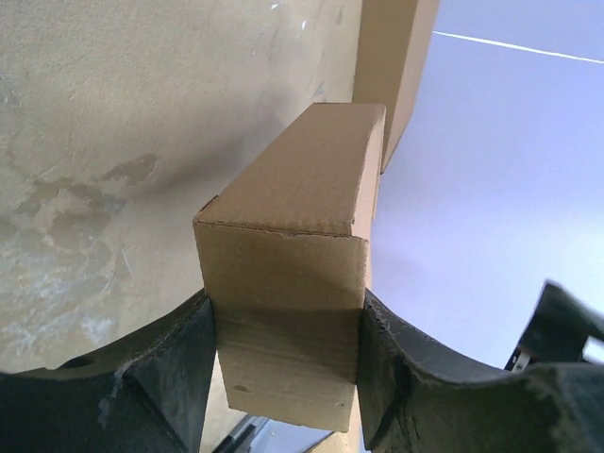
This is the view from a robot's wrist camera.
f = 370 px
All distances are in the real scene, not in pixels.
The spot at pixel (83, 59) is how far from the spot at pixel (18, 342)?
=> That's roughly 0.120 meters.
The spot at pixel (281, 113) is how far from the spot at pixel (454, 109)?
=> That's roughly 0.509 meters.
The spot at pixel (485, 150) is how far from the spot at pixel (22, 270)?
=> That's roughly 0.724 meters.
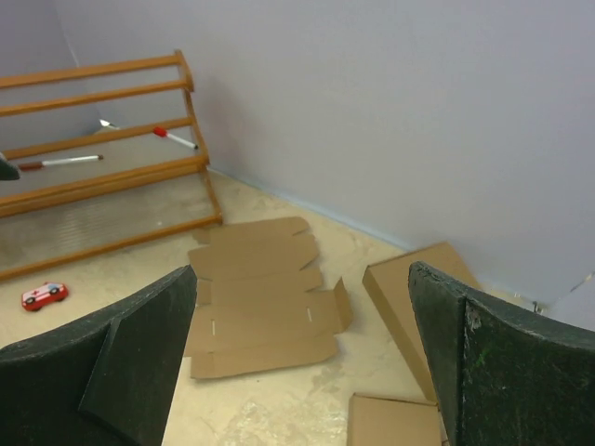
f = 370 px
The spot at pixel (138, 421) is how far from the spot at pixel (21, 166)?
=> That's roughly 0.748 meters.
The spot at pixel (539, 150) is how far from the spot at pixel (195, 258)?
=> That's roughly 0.632 meters.
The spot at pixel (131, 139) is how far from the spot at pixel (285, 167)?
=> That's roughly 0.321 meters.
